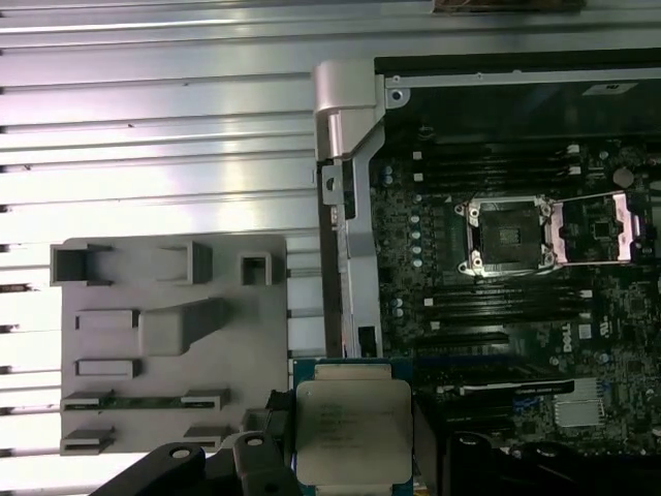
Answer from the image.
Determine whether the green lacquered circuit board near column 434, row 259 or the computer case near column 346, row 155 is closer to the camera. Answer: the computer case
